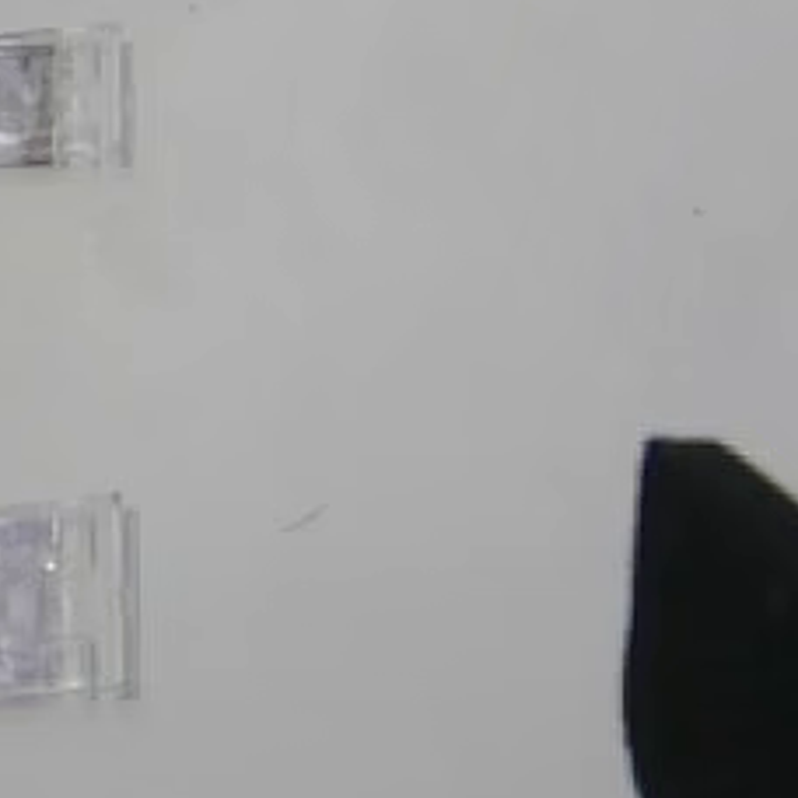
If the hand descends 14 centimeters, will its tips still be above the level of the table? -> yes
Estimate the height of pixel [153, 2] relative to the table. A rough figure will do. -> about 0 centimeters
